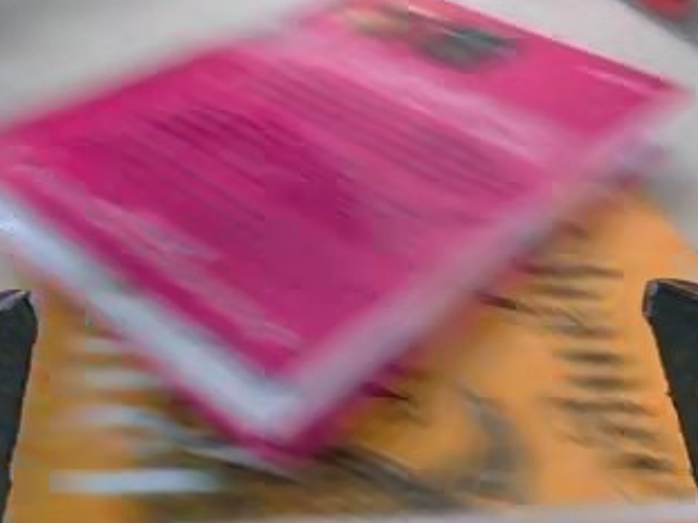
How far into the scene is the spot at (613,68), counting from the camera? 361 mm
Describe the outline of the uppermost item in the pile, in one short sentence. It is rectangular with straight edges.
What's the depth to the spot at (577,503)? 257 mm
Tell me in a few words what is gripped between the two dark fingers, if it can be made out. Nothing clearly gripped
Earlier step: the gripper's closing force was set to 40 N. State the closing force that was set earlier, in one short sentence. The closing force was set to 40 N.
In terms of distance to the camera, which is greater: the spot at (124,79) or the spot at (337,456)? the spot at (124,79)
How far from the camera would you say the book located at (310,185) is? 291 mm
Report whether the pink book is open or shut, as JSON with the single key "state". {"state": "shut"}
